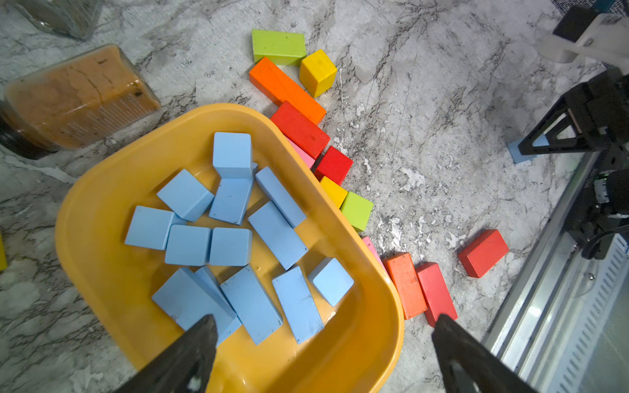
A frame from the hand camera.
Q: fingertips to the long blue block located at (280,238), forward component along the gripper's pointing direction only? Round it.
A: 11 cm more.
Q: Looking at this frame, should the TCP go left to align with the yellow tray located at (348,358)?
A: No
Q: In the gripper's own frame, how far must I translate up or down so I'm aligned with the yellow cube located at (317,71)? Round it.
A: The up/down move of the end effector in its own frame that lines it up with the yellow cube located at (317,71) is 10 cm up.
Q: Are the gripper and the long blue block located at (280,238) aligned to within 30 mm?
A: No
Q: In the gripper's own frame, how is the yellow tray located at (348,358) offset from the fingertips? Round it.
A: The fingertips will meet the yellow tray located at (348,358) after a gripper-frame move of 2 cm to the right, 12 cm down and 5 cm forward.
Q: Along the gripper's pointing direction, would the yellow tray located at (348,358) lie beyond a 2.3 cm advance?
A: Yes
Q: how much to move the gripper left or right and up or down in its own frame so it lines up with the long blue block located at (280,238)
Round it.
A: Go 4 cm to the left and 4 cm down.
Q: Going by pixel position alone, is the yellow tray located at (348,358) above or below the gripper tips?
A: In the photo, the yellow tray located at (348,358) is below the gripper tips.
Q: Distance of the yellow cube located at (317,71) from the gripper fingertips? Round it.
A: Roughly 23 cm.
